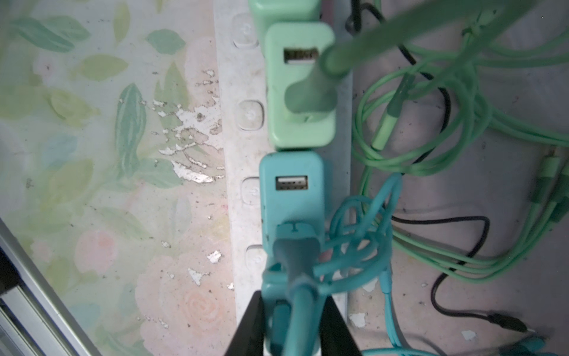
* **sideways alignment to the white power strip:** Left 1.0 in.
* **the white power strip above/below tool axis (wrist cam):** Up 3.8 in.
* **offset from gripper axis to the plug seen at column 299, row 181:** Right 0.2 in / up 2.1 in.
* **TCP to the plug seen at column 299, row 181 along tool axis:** 0.4 in.
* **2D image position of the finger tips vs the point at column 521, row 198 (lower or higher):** Lower.
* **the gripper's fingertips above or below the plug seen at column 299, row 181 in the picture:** Below.
